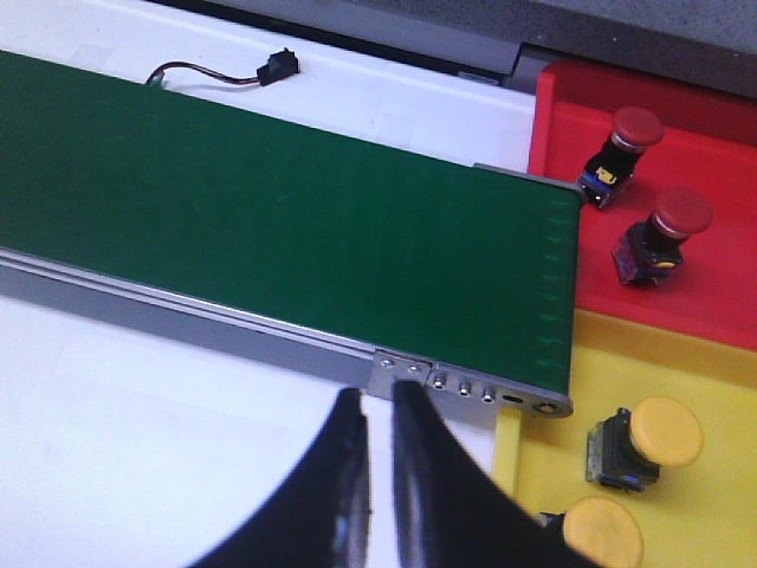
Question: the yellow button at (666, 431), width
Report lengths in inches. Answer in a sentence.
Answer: The true width of the yellow button at (666, 431) is 1.5 in.

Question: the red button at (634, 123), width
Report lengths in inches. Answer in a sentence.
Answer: The red button at (634, 123) measures 1.4 in across.

